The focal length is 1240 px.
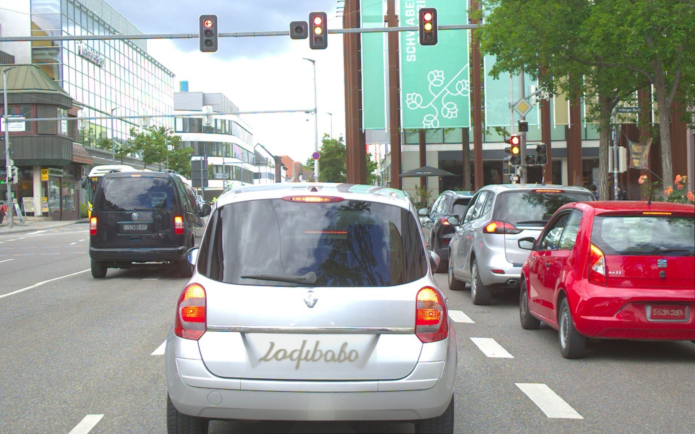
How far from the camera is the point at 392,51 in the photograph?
213ft

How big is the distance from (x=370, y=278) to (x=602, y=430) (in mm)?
2351

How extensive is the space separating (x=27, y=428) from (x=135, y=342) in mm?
4414

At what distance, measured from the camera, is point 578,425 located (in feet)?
27.0

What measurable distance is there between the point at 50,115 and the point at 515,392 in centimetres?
6600

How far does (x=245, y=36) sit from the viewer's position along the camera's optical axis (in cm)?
3480

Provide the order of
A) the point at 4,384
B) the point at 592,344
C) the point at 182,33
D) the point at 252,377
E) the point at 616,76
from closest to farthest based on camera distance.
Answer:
1. the point at 252,377
2. the point at 4,384
3. the point at 592,344
4. the point at 616,76
5. the point at 182,33

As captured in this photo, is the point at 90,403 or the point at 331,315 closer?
the point at 331,315

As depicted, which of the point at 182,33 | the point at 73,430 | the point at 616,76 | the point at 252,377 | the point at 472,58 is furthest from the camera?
the point at 472,58

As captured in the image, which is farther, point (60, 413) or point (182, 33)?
point (182, 33)

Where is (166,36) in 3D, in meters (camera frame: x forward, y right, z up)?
(34.78, -5.00, 4.90)

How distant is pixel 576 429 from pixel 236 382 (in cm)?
259

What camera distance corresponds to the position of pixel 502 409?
8.80 m

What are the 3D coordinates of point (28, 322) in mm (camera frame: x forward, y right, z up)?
(14023, -3578, -1231)

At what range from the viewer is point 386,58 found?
6477 centimetres

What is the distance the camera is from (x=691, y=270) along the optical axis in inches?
433

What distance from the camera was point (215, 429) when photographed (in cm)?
750

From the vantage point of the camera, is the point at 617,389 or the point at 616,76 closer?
the point at 617,389

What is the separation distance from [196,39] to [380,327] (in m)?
29.1

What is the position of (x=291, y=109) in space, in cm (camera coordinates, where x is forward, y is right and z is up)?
(6524, -284, 539)

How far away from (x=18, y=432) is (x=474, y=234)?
11784 mm

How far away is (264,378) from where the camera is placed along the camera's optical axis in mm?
6642

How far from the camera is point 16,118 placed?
72.3 metres
